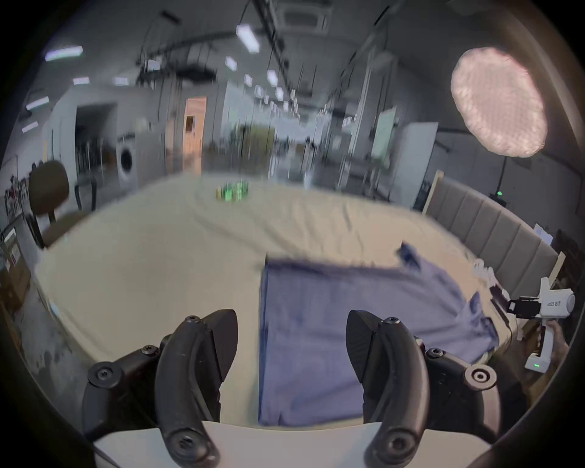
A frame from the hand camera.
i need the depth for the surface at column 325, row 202 roughly 0.9 m
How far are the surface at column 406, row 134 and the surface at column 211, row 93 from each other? roughly 7.0 m
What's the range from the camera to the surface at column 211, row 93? roughly 4.9 m
